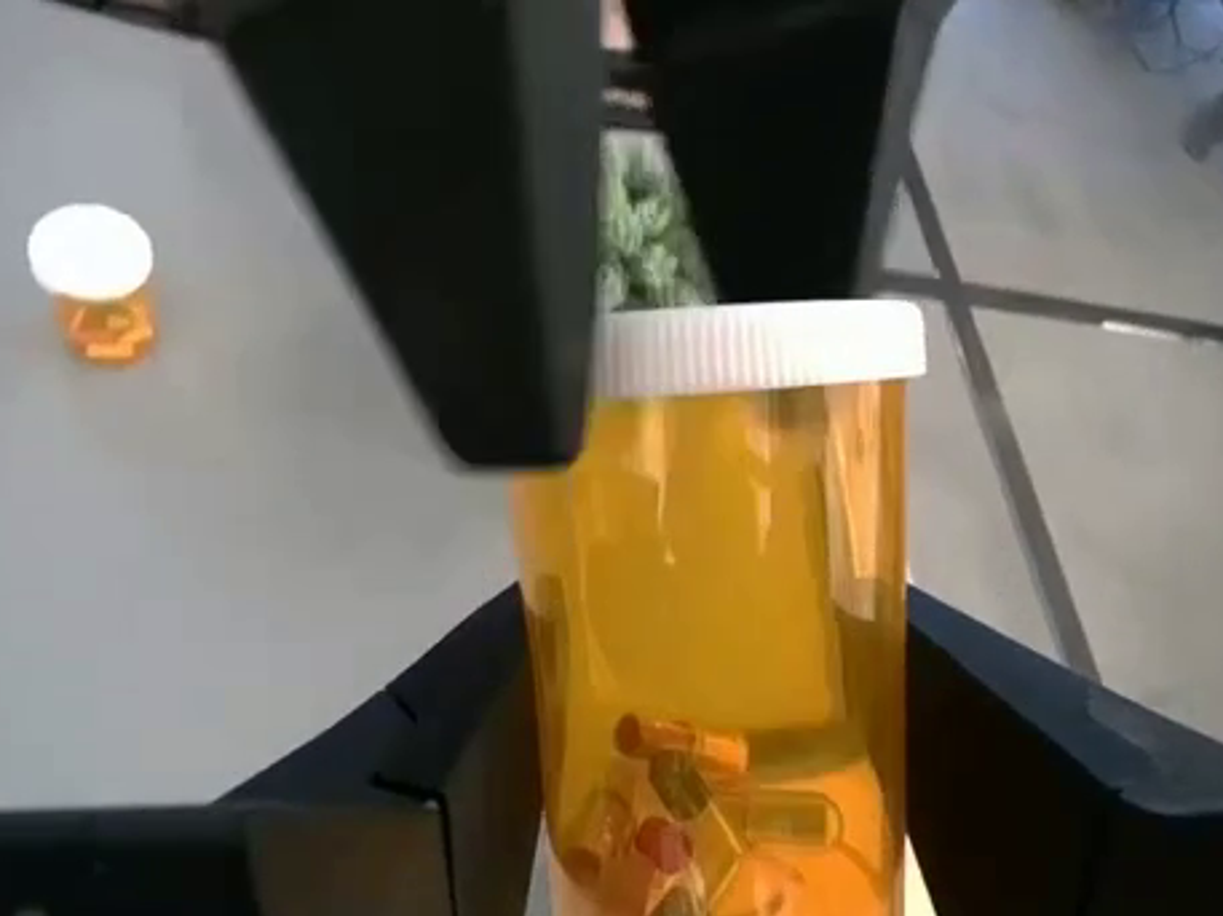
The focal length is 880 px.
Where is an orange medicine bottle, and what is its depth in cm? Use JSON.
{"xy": [721, 668], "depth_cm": 8.0}
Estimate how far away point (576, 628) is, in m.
0.083
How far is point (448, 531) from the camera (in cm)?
44.6
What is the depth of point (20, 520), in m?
0.375
